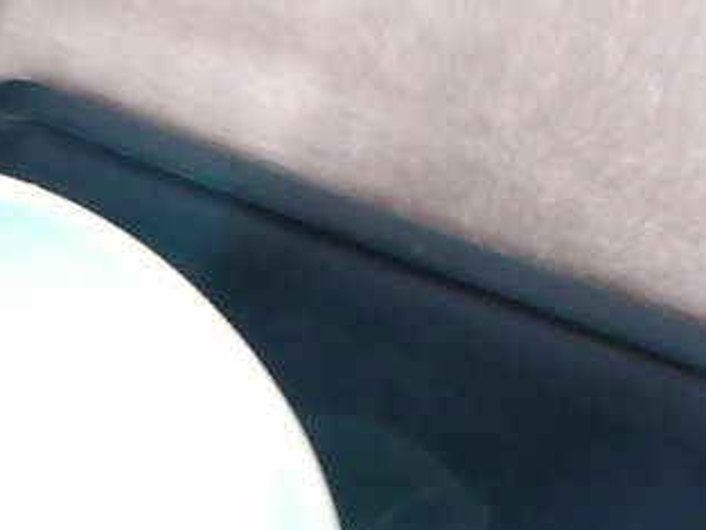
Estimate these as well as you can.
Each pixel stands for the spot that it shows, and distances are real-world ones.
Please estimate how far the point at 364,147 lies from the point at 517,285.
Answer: Measured point to point, the point at 364,147 and the point at 517,285 are 5.5 cm apart.
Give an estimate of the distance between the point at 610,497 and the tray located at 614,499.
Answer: The actual distance between the point at 610,497 and the tray located at 614,499 is close to 0.1 cm.
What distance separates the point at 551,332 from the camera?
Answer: The estimated depth of the point at 551,332 from the camera is 24.2 cm.
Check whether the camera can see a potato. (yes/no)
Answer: no
